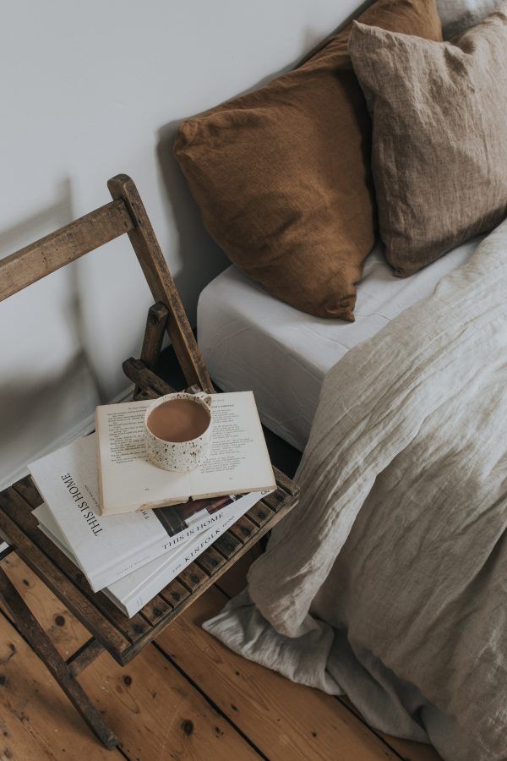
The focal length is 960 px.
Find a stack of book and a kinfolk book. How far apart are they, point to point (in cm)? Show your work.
Stack of book: at (149, 498), depth ~ 118.2 cm
Kinfolk book: at (156, 568), depth ~ 118.5 cm
Difference across the image ~ 8.7 cm
Depth difference = 118.5 - 118.2 = 0.3 cm
Total distance = sqrt(difference across the image**2 + depth difference**2) = sqrt(8.7**2 + 0.3**2) = 8.7 cm
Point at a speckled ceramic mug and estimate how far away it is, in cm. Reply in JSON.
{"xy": [179, 449], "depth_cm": 117.2}
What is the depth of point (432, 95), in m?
1.433
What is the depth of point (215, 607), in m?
1.600
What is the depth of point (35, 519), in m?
1.265
